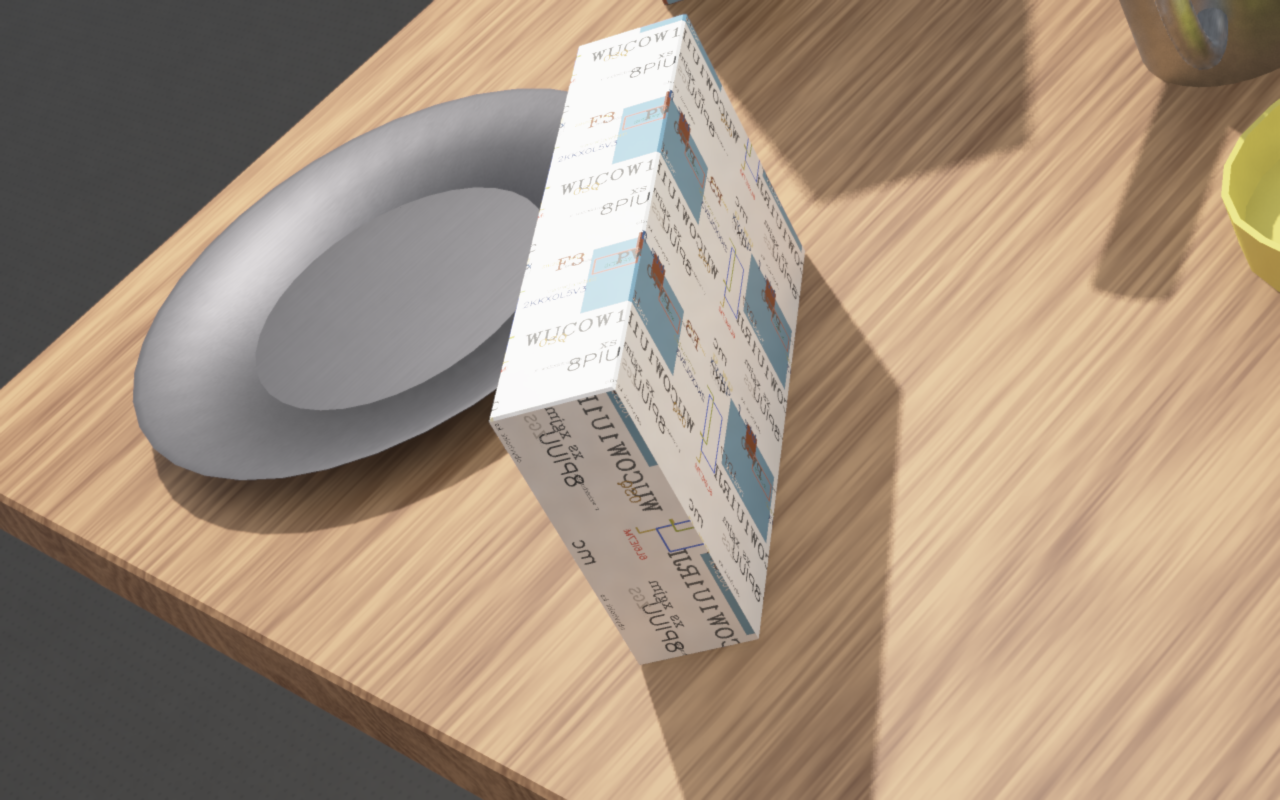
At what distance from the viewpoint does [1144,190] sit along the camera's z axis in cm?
83.5

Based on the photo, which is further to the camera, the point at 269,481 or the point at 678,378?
the point at 269,481

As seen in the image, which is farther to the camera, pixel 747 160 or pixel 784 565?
pixel 747 160

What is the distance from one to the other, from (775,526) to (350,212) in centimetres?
28.9

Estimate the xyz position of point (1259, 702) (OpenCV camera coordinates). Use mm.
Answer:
(151, 74, 665)

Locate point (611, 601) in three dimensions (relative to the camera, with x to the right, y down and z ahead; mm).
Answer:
(-8, 56, 754)

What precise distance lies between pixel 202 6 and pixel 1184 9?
80.63 inches

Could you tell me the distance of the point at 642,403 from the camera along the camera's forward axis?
71.7cm

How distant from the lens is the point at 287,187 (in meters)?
1.03

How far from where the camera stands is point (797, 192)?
2.998ft

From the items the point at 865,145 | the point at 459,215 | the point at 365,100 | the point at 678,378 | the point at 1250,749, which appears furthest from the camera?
the point at 365,100

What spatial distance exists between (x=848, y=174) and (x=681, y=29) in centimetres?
10.9

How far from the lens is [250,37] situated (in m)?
2.64

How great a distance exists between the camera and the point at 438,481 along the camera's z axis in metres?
0.88

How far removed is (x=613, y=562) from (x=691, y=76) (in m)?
0.16

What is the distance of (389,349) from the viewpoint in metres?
0.94

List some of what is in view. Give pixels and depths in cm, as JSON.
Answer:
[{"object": "plate", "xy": [354, 295], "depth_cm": 97.7}]

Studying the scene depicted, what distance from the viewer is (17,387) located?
3.409 feet
